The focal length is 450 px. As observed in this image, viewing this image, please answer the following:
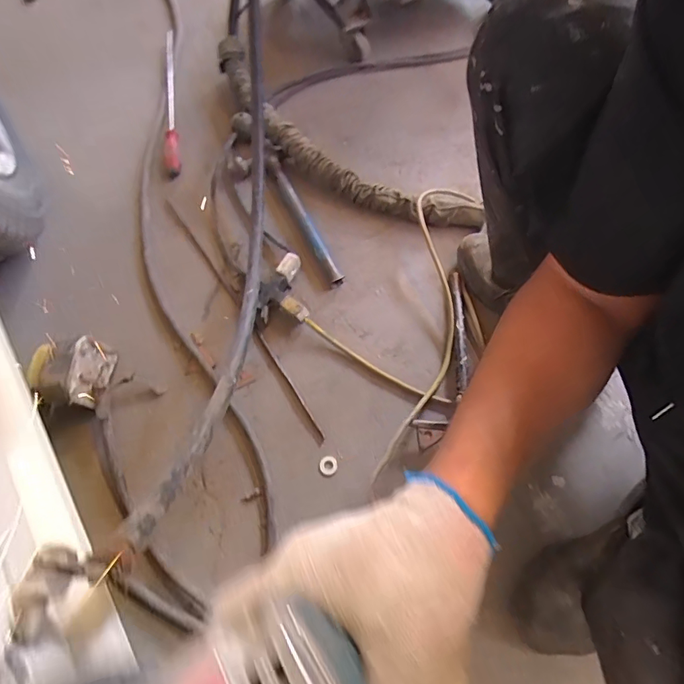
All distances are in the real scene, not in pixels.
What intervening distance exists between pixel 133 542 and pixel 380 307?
48.1cm

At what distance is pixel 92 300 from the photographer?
0.777 metres

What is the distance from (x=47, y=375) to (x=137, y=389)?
0.340 feet

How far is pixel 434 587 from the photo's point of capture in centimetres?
19.6

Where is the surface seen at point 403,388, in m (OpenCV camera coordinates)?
(0.085, 0.064, 0.622)

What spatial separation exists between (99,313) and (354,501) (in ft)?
1.814

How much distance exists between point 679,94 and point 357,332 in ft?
1.554

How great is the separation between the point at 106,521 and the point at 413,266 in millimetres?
564

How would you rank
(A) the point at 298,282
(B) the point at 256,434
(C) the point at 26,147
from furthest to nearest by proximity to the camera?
(C) the point at 26,147, (A) the point at 298,282, (B) the point at 256,434

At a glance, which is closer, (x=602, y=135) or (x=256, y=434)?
(x=602, y=135)

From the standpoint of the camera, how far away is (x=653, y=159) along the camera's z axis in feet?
0.819

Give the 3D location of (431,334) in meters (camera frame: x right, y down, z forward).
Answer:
(0.130, -0.011, 0.654)

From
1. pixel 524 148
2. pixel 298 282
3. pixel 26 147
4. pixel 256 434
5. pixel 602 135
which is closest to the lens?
pixel 602 135

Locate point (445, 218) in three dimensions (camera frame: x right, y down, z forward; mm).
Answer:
(167, -199, 726)

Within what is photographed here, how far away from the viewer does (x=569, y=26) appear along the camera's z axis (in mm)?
277

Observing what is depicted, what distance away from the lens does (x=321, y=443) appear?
0.597 m

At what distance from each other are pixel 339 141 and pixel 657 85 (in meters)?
0.721

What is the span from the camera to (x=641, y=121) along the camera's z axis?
0.821ft

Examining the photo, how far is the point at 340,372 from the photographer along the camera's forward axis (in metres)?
0.633

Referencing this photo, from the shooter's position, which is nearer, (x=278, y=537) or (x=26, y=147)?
(x=278, y=537)

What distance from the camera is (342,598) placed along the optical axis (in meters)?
0.190

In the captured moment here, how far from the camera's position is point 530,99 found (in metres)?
0.305

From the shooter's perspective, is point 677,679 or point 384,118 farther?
point 384,118
